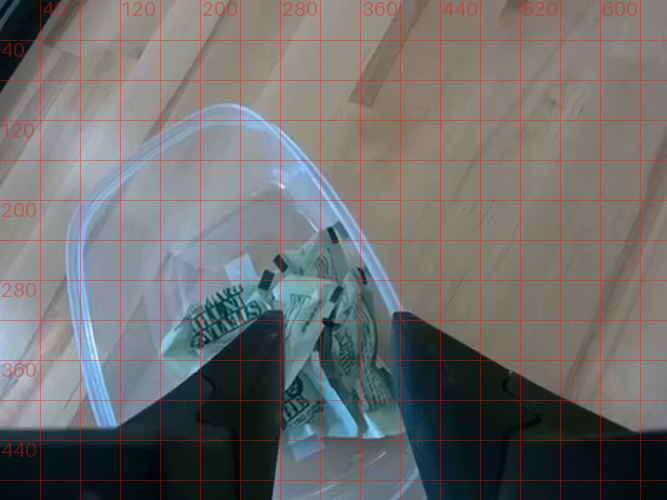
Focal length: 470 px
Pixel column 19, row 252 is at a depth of 23.4 cm.
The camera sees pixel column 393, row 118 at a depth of 19.6 cm.
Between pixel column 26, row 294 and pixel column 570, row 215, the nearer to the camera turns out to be pixel column 570, row 215.
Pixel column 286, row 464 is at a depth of 16.6 cm.
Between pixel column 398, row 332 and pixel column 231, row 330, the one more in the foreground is pixel column 398, row 332.
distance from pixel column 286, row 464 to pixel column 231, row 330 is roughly 5.1 cm
